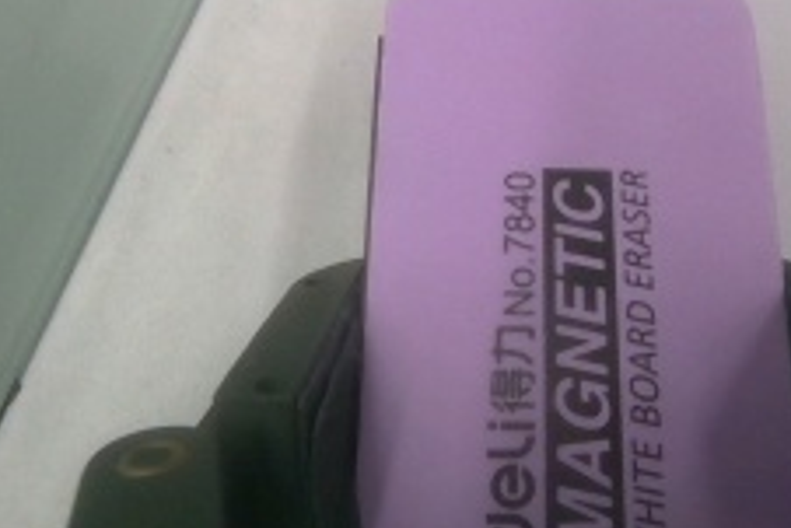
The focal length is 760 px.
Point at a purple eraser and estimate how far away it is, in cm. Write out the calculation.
Position in the image: (579, 470)
Edge pixels: (365, 326), (782, 326)
Size in the image = 782 - 365 = 417 px
Actual size ~ 4.4 cm
Depth = focal length * actual size / size in the image = 760 * 4.4 / 417 = 8.0 cm
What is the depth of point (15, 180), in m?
0.111
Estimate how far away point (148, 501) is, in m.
0.059
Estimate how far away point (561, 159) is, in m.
0.083
